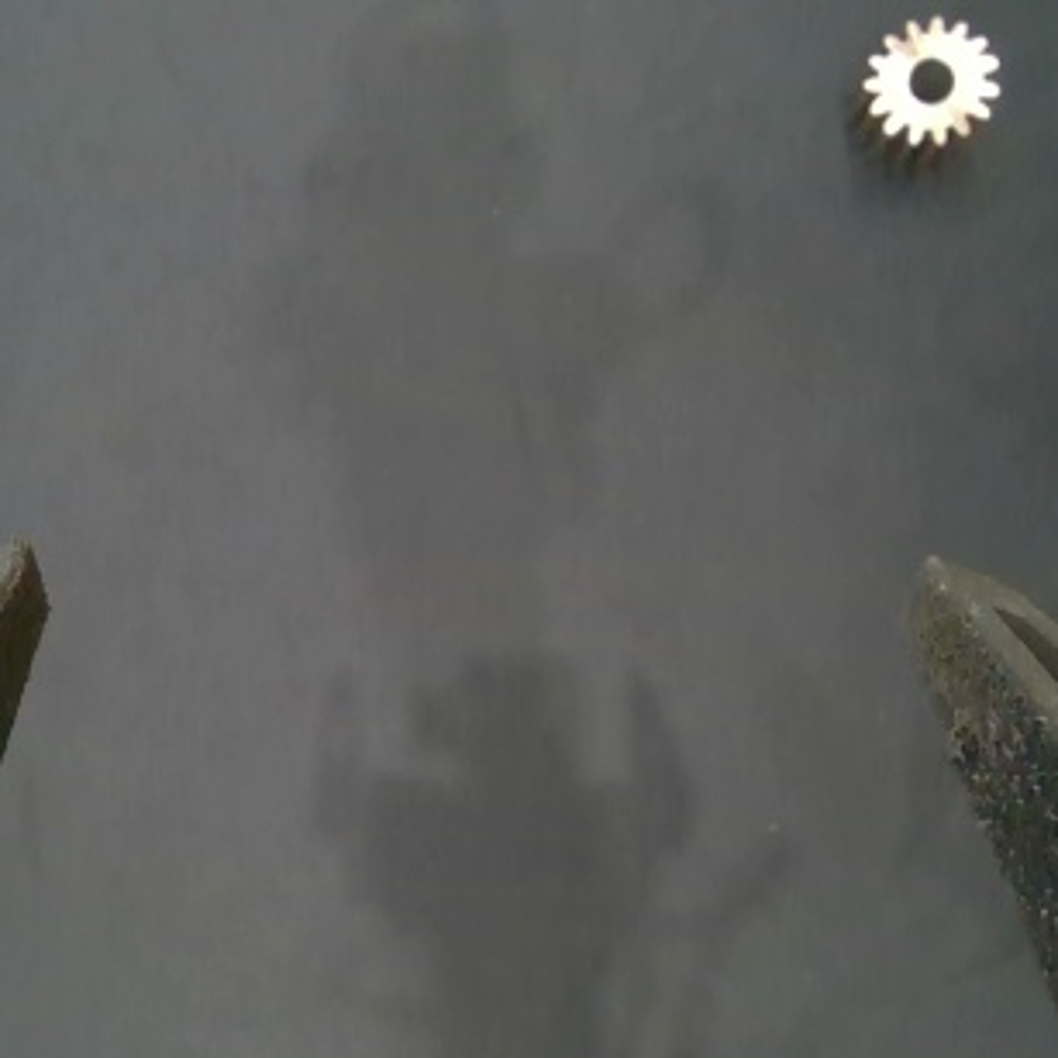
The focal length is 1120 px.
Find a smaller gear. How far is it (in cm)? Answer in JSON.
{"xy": [928, 87], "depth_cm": 37.7}
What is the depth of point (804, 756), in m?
0.40
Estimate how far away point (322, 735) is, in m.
0.42
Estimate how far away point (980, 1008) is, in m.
0.39
